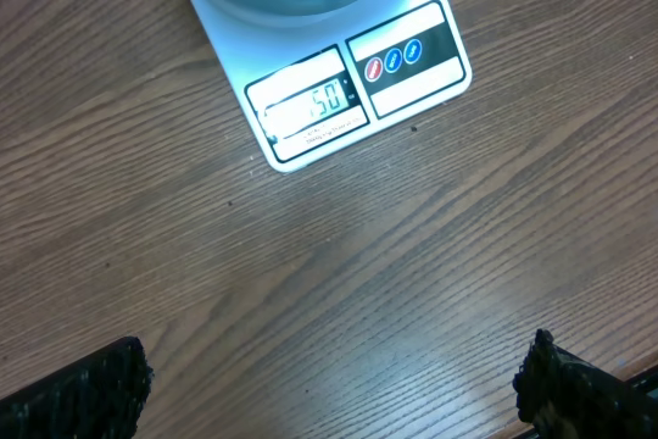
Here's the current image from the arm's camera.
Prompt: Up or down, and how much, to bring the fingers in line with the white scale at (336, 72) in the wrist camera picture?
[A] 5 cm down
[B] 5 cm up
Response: B

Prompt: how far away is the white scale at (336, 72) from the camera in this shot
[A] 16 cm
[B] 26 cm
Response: B

